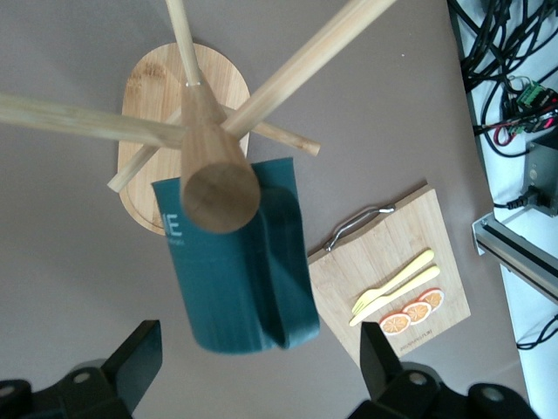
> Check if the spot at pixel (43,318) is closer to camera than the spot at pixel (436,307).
Yes
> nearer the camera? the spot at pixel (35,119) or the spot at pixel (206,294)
spot at pixel (35,119)
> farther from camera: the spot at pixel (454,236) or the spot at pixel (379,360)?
spot at pixel (454,236)
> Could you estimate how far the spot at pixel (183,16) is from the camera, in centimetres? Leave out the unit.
20.2
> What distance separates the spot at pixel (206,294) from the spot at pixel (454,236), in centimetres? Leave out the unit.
51.7
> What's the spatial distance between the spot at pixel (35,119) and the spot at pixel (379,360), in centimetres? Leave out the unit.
14.3
